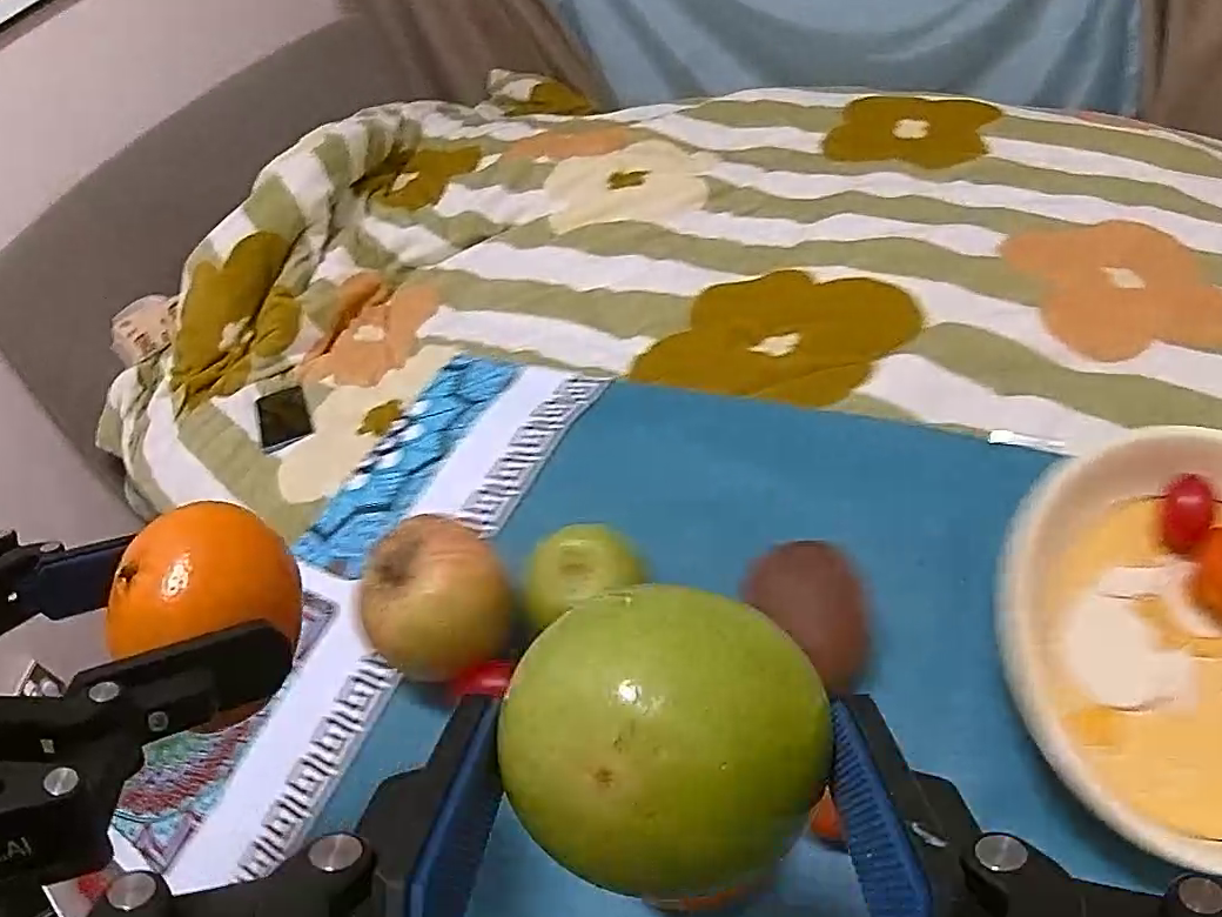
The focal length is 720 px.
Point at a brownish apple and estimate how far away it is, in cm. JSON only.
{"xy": [430, 596], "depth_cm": 27.6}
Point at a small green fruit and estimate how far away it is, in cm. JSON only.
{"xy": [583, 562], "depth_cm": 28.4}
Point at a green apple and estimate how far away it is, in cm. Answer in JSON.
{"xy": [660, 737], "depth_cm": 8.9}
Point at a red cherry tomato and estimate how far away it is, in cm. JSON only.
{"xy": [1188, 507], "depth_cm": 24.6}
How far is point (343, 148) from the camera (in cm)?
96.6
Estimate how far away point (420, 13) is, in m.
1.323
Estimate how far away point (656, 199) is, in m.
0.958
